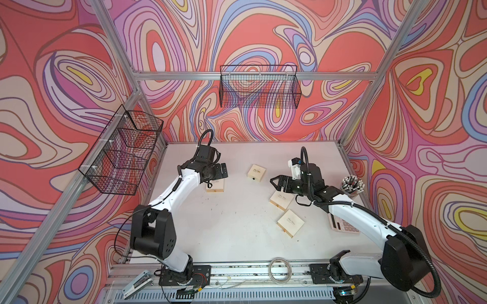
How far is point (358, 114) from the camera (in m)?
1.08
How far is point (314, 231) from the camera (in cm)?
86.3
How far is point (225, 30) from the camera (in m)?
0.79
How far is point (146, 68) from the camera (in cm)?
88.7
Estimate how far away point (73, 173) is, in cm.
60.5
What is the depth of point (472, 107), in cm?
54.3
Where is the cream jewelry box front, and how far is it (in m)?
(290, 222), 0.853 m
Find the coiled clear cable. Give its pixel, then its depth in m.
(279, 258), 0.779 m
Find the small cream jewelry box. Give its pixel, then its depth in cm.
(256, 172), 102.8 cm
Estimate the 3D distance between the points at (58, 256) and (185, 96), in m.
0.81
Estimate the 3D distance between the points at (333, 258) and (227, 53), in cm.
96.4
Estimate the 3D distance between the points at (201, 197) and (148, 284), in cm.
40.6
